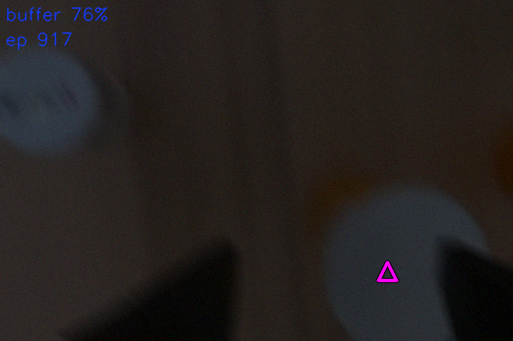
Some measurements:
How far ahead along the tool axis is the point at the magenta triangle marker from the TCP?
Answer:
10 millimeters
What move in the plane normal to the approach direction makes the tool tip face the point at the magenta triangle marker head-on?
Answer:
Right: 12 millimeters, down: 9 millimeters
